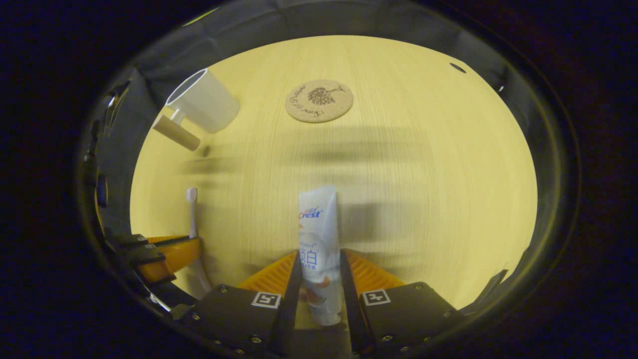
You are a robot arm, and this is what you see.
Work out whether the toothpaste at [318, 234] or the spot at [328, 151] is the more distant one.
The spot at [328, 151]
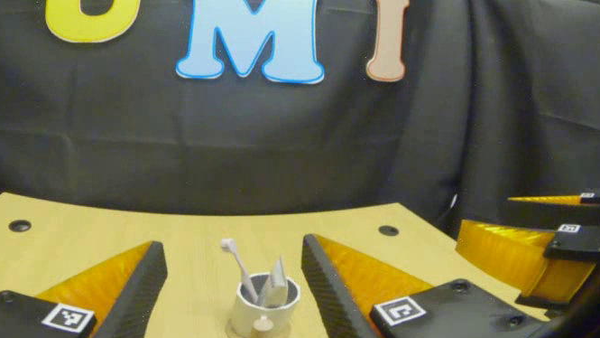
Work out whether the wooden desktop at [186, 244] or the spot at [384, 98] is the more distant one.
The spot at [384, 98]
